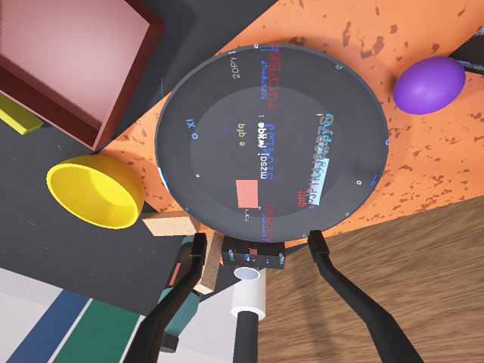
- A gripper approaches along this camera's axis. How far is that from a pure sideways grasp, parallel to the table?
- Approx. 52 degrees
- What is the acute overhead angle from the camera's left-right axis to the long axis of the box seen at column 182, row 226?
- Approx. 11 degrees
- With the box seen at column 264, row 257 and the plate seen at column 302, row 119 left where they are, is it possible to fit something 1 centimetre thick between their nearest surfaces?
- Yes
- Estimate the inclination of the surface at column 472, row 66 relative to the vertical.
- Approx. 0 degrees
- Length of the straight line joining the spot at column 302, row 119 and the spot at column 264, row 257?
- Approx. 21 centimetres
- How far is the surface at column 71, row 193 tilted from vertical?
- Approx. 12 degrees
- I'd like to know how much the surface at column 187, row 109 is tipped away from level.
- Approx. 30 degrees
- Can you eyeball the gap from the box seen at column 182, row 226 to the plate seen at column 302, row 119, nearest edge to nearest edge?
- Approx. 2 centimetres
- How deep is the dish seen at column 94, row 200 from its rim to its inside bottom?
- Approx. 4 centimetres
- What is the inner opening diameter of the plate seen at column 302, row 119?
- Approx. 25 centimetres
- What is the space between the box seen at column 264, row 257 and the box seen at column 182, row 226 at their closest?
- Approx. 4 centimetres
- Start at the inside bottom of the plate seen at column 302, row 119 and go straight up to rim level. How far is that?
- Approx. 2 centimetres
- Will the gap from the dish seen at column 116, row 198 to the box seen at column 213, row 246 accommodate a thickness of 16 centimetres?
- No
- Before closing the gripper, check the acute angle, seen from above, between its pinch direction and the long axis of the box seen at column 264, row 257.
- Approx. 2 degrees
